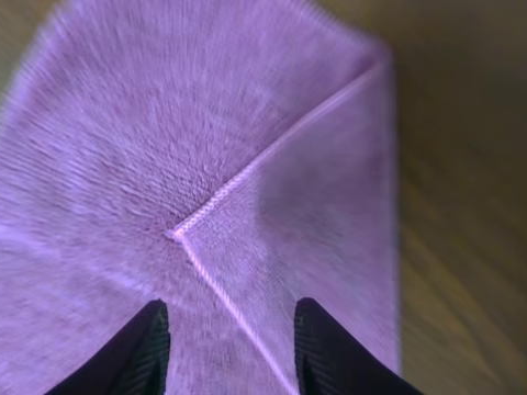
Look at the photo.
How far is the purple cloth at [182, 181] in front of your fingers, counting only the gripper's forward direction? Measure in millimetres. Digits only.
87
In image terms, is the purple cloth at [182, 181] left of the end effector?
Yes
